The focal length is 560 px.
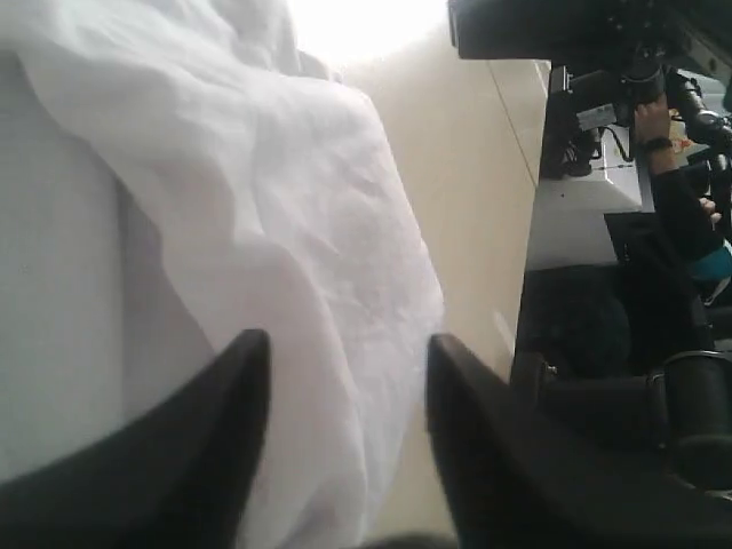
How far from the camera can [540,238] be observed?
139.1 cm

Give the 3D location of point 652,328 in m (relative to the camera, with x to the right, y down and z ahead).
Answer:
(0.723, 0.200, 1.424)

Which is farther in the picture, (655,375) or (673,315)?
(673,315)

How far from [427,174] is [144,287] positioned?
290 mm

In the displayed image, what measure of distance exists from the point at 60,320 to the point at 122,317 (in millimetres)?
22

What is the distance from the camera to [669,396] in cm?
44.5

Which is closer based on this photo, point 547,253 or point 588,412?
point 588,412

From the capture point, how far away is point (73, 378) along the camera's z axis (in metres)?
0.178

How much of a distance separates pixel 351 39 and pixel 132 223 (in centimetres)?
24.0

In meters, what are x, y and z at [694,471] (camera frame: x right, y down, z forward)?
(0.234, 0.157, 0.402)

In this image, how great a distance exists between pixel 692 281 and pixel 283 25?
139.1cm

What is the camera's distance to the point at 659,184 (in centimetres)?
138.2

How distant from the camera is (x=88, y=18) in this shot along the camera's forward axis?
181 millimetres

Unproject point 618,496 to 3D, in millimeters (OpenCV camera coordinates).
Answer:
(30, 29, 68)

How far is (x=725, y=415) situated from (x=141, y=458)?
1.468ft

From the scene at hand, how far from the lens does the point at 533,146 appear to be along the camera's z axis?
0.810 metres

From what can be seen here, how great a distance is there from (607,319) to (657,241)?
0.215 m

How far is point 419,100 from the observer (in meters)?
0.473

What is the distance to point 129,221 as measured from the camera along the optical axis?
20.8cm

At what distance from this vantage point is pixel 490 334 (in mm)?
508

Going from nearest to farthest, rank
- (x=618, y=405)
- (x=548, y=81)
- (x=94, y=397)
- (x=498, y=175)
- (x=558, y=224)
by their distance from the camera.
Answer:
(x=94, y=397), (x=618, y=405), (x=498, y=175), (x=548, y=81), (x=558, y=224)

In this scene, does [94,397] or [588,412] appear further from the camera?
[588,412]

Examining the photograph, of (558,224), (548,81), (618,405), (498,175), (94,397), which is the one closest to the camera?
(94,397)
